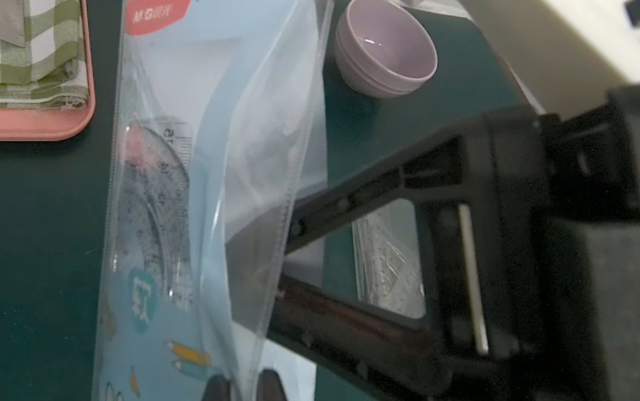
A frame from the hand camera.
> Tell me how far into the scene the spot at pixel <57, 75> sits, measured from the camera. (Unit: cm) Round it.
31 centimeters.
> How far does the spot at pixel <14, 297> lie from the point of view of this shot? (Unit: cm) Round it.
26 centimeters.
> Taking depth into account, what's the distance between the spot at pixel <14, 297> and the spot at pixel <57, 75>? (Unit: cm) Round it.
16 centimeters.
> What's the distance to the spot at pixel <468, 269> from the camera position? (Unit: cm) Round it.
12 centimeters.
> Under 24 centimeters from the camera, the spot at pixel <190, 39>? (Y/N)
Y.
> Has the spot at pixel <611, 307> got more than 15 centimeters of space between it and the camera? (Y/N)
N.
